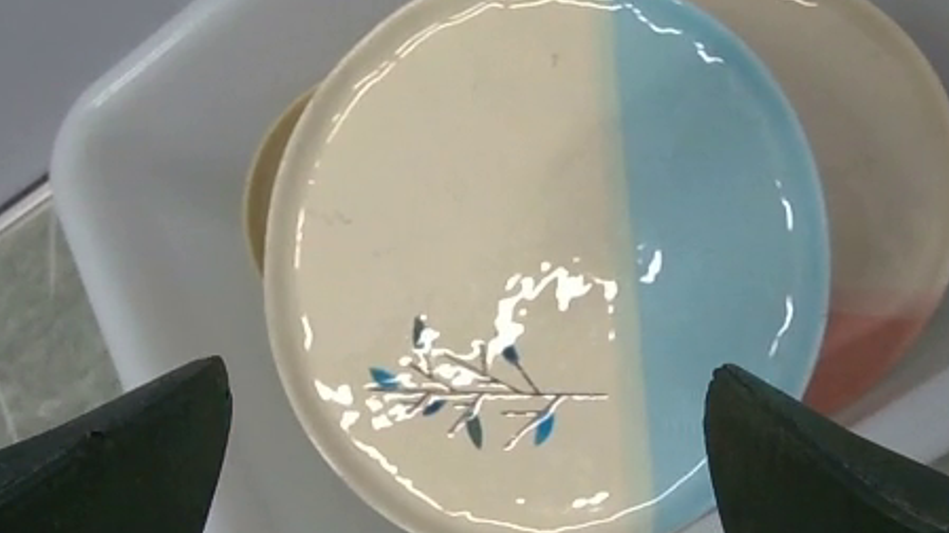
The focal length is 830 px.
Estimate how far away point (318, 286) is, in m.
0.32
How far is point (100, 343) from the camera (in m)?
0.50
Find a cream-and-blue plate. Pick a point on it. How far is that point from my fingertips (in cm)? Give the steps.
Where the fingertips would meet: pixel (459, 384), depth ≈ 14.9 cm
Cream-and-blue plate: pixel (550, 212), depth ≈ 28.7 cm
Forward = object depth - fingertip depth = 28.7 - 14.9 = 13.8 cm
Right of the fingertips ≈ 2.6 cm
Down from the fingertips ≈ -4.2 cm
Distance = √(forward² + right² + down²) = √(13.8² + 2.6² + (-4.2)²) = 14.7 cm
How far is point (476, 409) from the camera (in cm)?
29.5
